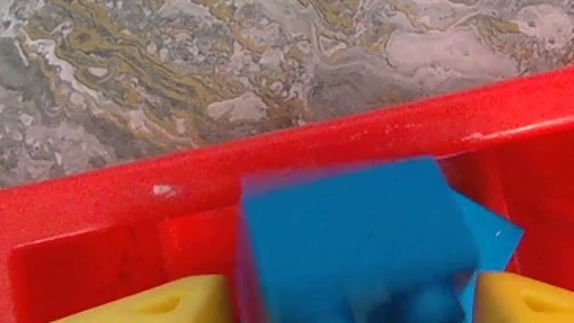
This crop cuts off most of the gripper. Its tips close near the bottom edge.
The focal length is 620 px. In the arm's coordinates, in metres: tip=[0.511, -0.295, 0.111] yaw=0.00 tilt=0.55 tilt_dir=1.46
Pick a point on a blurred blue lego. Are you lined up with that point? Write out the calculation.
Blurred blue lego: at (348, 267)
Going straight down, the gripper lands at: (348, 309)
Gap right in the image ~ -0.001 m
Gap up in the image ~ 0.010 m
Image right, in the arm's axes = (cos(yaw), sin(yaw)) = (cos(0.00), sin(0.00)) = (1.000, 0.000)
Image up, in the arm's axes = (-sin(yaw), cos(yaw)) = (0.000, 1.000)
Move = gap right * image right + gap up * image up = -0.001 * (1.000, 0.000) + 0.010 * (0.000, 1.000) = (-0.001, 0.010) m
Goal = tip + move = (0.511, -0.295) + (-0.001, 0.010) = (0.510, -0.285) m
Length of the move = sqrt((-0.001)**2 + 0.010**2) = 0.010 m
Lined up (within 0.02 m)? 0.010 < 0.02, so yes
